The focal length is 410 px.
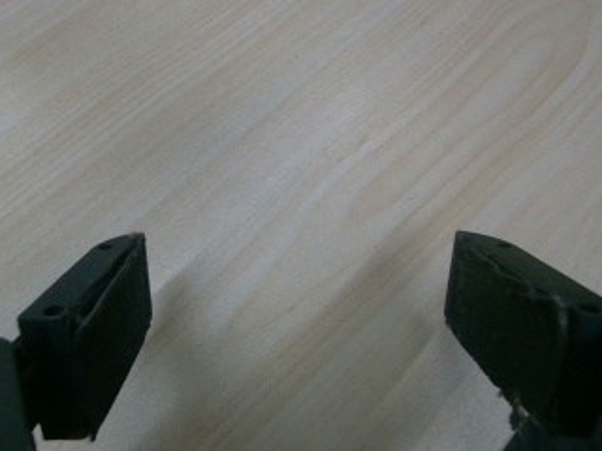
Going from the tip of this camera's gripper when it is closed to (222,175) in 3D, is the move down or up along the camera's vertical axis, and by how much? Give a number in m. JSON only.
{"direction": "up", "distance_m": 0.023}

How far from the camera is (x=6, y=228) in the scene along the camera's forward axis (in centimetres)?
11.3

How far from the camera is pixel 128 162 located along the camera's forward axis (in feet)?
0.407

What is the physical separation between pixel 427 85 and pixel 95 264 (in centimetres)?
12.2

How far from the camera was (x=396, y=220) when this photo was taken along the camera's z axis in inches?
4.90

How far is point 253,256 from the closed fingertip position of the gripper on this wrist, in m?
0.014

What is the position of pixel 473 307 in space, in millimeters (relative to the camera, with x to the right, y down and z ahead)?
(35, 17, 87)

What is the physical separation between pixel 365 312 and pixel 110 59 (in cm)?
12.1

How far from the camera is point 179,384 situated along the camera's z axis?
10.2cm

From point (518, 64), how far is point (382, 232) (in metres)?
0.084

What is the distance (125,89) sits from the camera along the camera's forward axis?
0.134 meters

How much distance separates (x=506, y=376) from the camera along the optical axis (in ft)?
0.256

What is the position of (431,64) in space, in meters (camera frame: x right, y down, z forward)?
(0.046, -0.057, 0.148)

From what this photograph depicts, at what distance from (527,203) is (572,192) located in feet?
0.051

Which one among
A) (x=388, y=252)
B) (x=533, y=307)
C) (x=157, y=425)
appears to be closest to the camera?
(x=533, y=307)

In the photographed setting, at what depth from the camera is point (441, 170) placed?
13.2cm

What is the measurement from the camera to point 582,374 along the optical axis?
2.59 inches

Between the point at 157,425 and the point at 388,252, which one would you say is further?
the point at 388,252

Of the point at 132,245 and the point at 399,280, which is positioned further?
the point at 399,280

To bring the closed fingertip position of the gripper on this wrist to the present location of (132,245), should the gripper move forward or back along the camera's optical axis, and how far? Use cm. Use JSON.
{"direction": "back", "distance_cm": 3.1}

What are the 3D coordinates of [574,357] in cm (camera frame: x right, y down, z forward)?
(4.1, 2.0, 6.5)

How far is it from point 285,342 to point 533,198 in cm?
8.8

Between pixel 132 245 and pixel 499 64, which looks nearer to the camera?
pixel 132 245

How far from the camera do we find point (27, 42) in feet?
0.453

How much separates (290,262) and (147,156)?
0.056m

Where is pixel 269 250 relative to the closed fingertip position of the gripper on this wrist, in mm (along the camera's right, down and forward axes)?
(-9, 0, 4)

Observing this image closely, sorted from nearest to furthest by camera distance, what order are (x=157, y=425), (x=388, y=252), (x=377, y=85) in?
(x=157, y=425), (x=388, y=252), (x=377, y=85)
